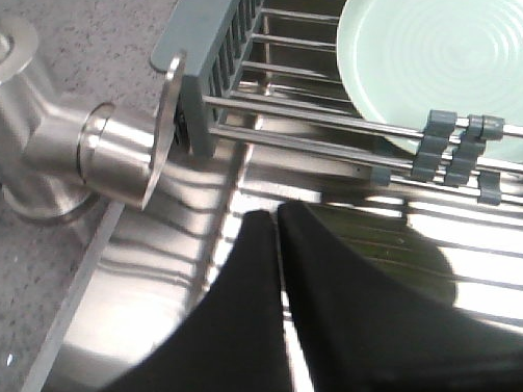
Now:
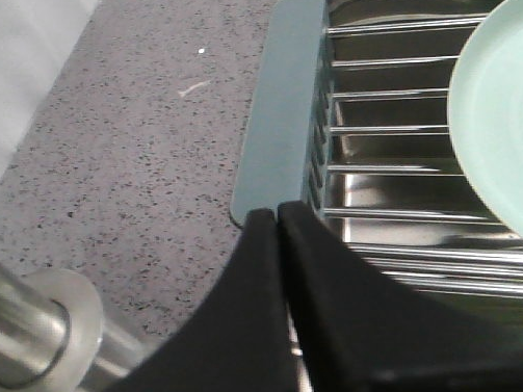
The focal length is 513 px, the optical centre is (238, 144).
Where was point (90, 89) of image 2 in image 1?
out of view
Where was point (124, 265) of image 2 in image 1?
[57, 82]
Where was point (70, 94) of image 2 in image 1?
out of view
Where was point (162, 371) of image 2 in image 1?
on the gripper
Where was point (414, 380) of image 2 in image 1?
on the gripper
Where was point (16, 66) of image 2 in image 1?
out of view
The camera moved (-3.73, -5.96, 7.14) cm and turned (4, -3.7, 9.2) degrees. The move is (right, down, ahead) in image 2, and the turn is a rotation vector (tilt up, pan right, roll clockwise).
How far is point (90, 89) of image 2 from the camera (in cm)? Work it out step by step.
Same point in image 1: out of view, so can't triangulate
Depth ~ 35.0 cm
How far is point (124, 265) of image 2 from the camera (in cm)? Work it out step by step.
Same point in image 1: (57, 82)
Lens distortion: small
Corrected for the turn = (57, 82) rotated by (-4, 3.7, -9.2) degrees = (89, 145)
Shift in y = 145 - 265 = -120 px
Pixels from centre = 145 - 144 = 1 px
Depth = (focal length * move down - pixels from centre * move ahead) / shift = (513 * (-5.96) - 1 * 7.14) / (-120) = (-3057.48 - 7.14) / (-120) = -3064.62 / (-120) = 25.5 cm
